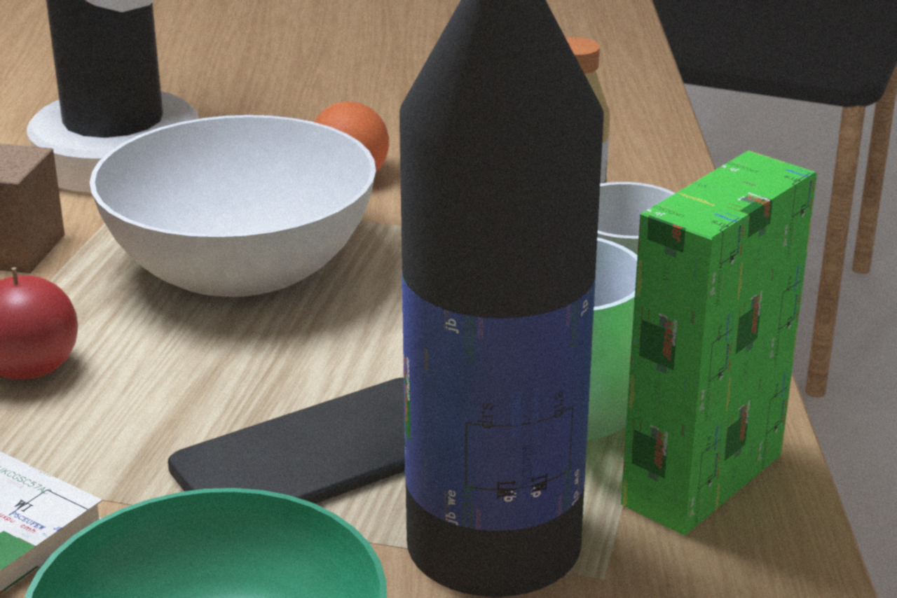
Q1. What's your best estimate of how long the box at pixel 714,337 is? Use cm. No need to be exact.
A1. 19 cm

Q2. Now determine: the box at pixel 714,337 or the bowl at pixel 234,197, which is farther from the camera?
A2. The bowl

